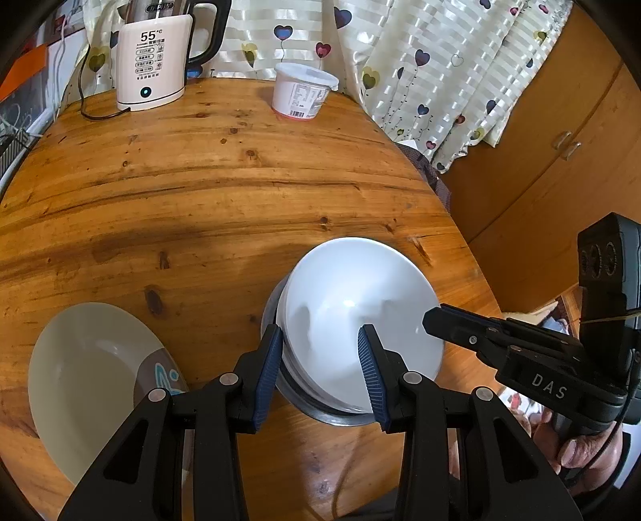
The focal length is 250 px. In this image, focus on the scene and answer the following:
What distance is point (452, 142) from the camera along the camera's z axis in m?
0.781

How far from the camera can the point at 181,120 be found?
29.3 centimetres

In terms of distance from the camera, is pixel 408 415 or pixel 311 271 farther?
pixel 311 271

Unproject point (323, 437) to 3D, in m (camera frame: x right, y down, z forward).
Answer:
(0.004, 0.132, 0.162)

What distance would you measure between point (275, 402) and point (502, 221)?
1019 millimetres

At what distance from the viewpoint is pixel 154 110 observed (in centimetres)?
28.8

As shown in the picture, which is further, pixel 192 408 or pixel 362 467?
pixel 362 467

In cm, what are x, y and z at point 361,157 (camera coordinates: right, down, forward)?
(7.2, -18.7, 38.1)

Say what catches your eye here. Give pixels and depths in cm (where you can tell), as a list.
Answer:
- electric kettle (154, 56)
- white plastic tub (303, 90): 33.0 cm
- white bowl (361, 313): 17.0 cm
- round wooden table (200, 192): 23.7 cm
- metal bowl (333, 415): 13.2 cm
- cream plate (92, 385)

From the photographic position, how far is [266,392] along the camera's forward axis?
0.263 ft

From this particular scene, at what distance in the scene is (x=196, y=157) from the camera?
261mm

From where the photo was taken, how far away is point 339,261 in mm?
159

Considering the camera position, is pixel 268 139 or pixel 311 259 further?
pixel 268 139

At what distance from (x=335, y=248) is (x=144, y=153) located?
0.944 feet

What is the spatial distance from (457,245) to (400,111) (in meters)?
0.674

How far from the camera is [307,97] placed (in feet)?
1.124

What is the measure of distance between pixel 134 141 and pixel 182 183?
0.140 meters

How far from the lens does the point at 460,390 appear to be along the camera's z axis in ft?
0.727
